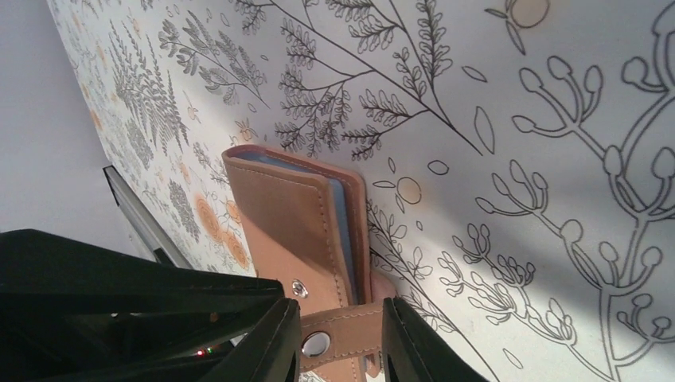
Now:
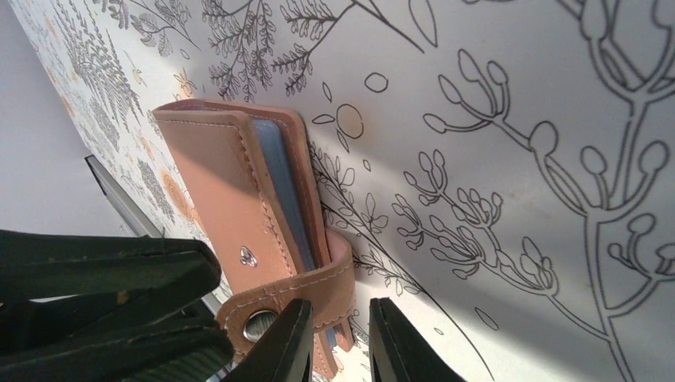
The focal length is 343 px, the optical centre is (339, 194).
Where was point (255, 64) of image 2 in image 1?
[324, 130]
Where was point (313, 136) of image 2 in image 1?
[371, 195]
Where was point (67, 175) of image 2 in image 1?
[84, 184]
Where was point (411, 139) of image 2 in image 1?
[463, 213]
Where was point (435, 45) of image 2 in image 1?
[492, 153]
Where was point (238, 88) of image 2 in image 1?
[302, 145]
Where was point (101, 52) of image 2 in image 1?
[155, 86]
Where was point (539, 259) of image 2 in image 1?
[561, 316]
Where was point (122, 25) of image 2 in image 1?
[187, 71]
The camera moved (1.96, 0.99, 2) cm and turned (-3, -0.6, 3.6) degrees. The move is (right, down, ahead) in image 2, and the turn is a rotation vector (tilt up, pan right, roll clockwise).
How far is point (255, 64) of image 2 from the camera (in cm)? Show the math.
Match in image 1: (324, 130)
Lens distortion: small
Corrected for the turn = (324, 130) rotated by (3, 0.6, -3.6) degrees = (323, 112)
Disparity in x = 323 - 255 = 68 px
Pixels from centre = 323 - 339 = -16 px
Depth = (focal length · move right - pixels from centre · move ahead) / disparity = (343 · 1.96 - (-16) · 2) / 68 = (672.28 - (-32)) / 68 = 704.28 / 68 = 10.4 cm
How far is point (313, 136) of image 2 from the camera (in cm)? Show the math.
Match in image 1: (371, 195)
Lens distortion: small
Corrected for the turn = (371, 195) rotated by (3, 0.6, -3.6) degrees = (374, 175)
Disparity in x = 374 - 313 = 61 px
Pixels from centre = 374 - 339 = 35 px
Depth = (focal length · move right - pixels from centre · move ahead) / disparity = (343 · 1.96 - 35 · 2) / 61 = (672.28 - 70) / 61 = 602.28 / 61 = 9.9 cm
